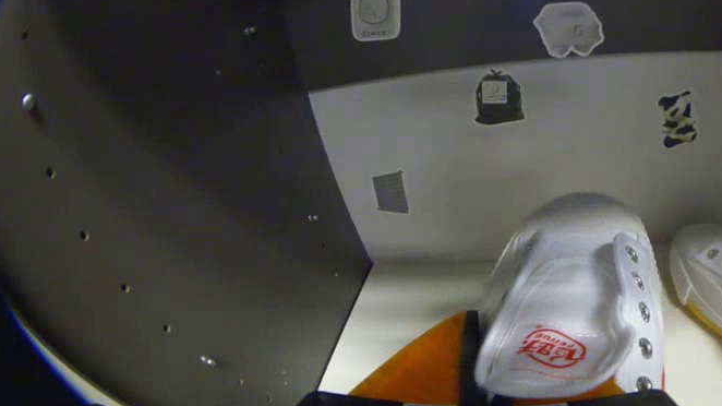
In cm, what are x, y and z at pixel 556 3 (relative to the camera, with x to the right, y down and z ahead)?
(11.3, -14.1, 15.7)

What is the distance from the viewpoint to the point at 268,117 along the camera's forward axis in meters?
0.225

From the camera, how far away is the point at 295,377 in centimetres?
21.8

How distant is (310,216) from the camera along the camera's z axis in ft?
0.878

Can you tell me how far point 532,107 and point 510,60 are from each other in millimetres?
41

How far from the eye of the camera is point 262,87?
0.217 meters

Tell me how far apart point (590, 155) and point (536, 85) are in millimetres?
76

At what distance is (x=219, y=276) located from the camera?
18.2cm

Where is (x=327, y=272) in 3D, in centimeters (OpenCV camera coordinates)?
(-3.0, 6.4, 28.3)

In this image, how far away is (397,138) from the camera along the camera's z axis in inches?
10.19

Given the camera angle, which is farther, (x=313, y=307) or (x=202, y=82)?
(x=313, y=307)

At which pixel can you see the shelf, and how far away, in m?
(407, 302), 0.303 m

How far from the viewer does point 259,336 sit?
0.654 feet

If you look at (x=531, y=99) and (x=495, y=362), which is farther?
(x=531, y=99)

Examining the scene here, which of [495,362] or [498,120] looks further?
[498,120]

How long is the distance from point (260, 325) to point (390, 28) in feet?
0.766

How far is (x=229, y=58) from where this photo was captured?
0.608 feet

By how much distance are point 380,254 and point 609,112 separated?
25.5cm
